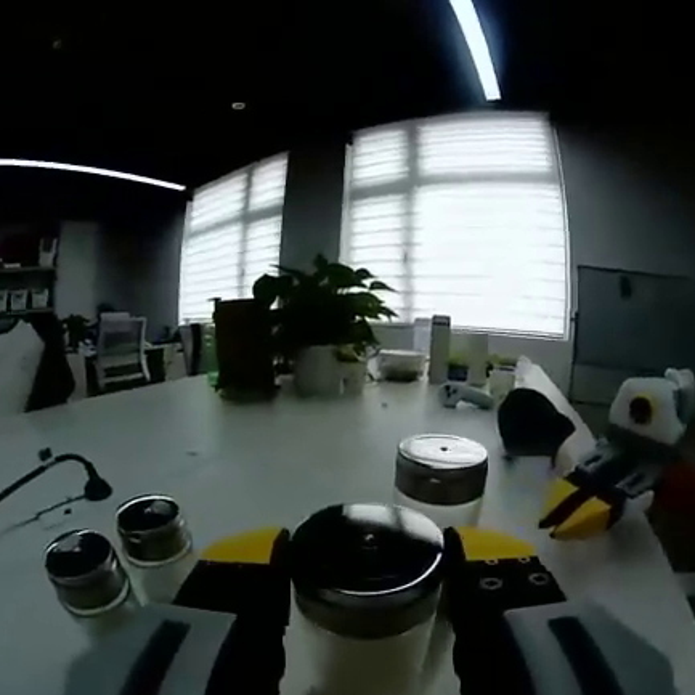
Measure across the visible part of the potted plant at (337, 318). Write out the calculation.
True size ≈ 30.8 cm
Edges: (275, 343), (383, 300)
Size in the image = sqrt((383 - 275)^2 + (343 - 300)^2) = 116 px
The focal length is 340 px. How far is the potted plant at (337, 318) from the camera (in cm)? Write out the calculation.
Distance = focal length * true size / size in the image = 340 * 30.8 / 116 = 90.3 cm
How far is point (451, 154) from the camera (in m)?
2.12
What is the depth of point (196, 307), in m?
3.62
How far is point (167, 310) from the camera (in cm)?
376.9
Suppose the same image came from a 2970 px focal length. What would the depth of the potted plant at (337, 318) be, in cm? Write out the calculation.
Distance = focal length * true size / size in the image = 2970 * 30.8 / 116 = 788.6 cm
